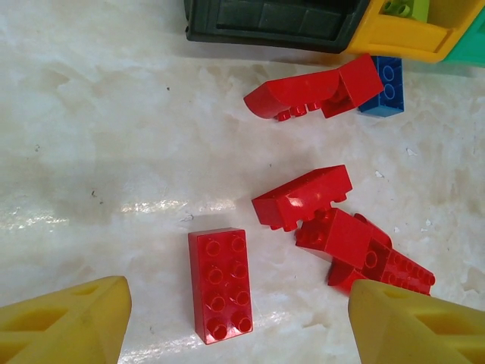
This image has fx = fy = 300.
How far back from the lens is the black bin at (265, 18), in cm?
17.8 cm
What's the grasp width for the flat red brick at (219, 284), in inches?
1.4 in
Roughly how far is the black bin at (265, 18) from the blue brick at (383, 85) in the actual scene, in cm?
12.9 cm
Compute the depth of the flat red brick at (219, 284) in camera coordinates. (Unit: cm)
17.6 cm
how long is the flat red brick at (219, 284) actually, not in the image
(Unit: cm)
6.3 cm
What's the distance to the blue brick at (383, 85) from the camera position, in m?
0.250 m
